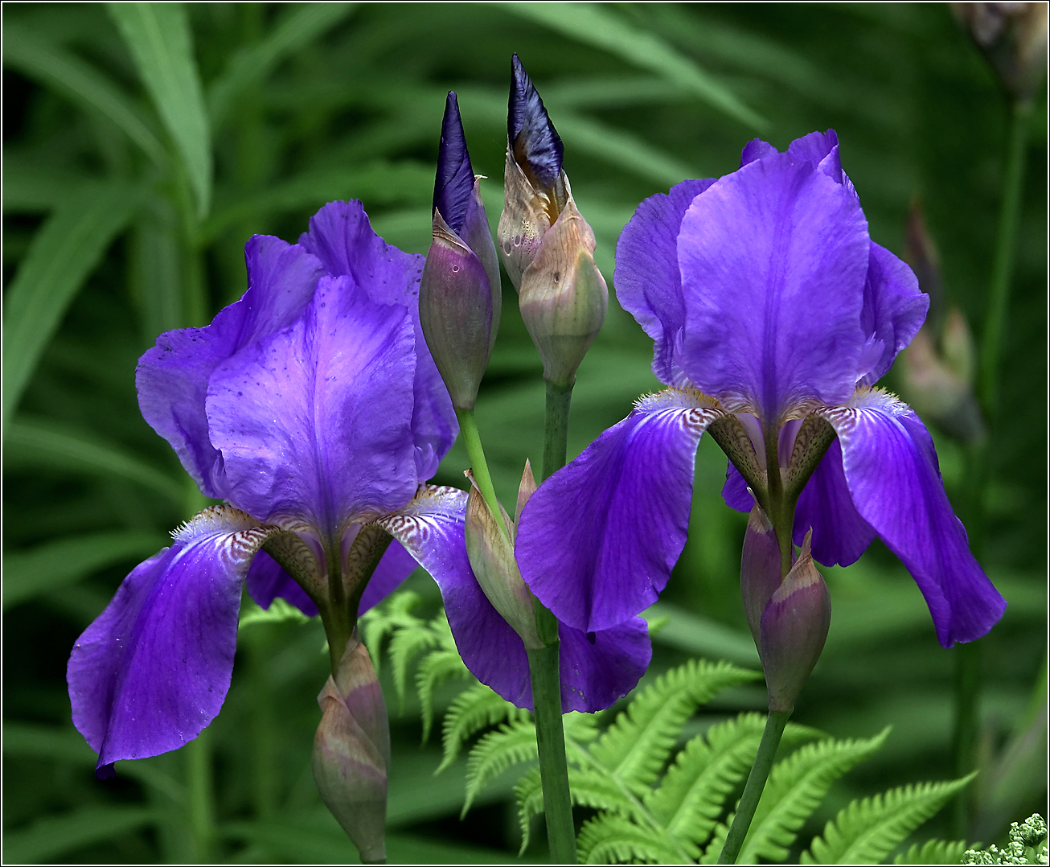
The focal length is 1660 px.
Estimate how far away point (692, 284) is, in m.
0.355
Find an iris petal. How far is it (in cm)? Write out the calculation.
Position in the image: (773, 288)
Edges: (771, 422), (777, 156)
Size in pixels = sqrt((777 - 771)^2 + (422 - 156)^2) = 266 px
Physical size: about 5.7 cm
Distance from the camera = focal length * physical size / size in pixels = 1660 * 5.7 / 266 = 35.6 cm
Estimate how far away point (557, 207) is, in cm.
35.5
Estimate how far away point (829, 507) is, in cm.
39.6
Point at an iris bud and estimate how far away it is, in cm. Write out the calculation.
Position in the image: (547, 240)
Edges: (515, 55), (572, 383)
Size in pixels = sqrt((572 - 515)^2 + (383 - 55)^2) = 333 px
Physical size: about 7.0 cm
Distance from the camera = focal length * physical size / size in pixels = 1660 * 7.0 / 333 = 34.9 cm
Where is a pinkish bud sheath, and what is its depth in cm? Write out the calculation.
Position in the image: (355, 751)
Edges: (355, 630), (361, 859)
Size in pixels = sqrt((361 - 355)^2 + (859 - 630)^2) = 229 px
Physical size: about 5.1 cm
Distance from the camera = focal length * physical size / size in pixels = 1660 * 5.1 / 229 = 37.0 cm
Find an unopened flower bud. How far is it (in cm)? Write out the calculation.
Position in the image: (460, 273)
Edges: (450, 92), (463, 408)
Size in pixels = sqrt((463 - 450)^2 + (408 - 92)^2) = 316 px
Physical size: about 6.8 cm
Distance from the camera = focal length * physical size / size in pixels = 1660 * 6.8 / 316 = 35.7 cm
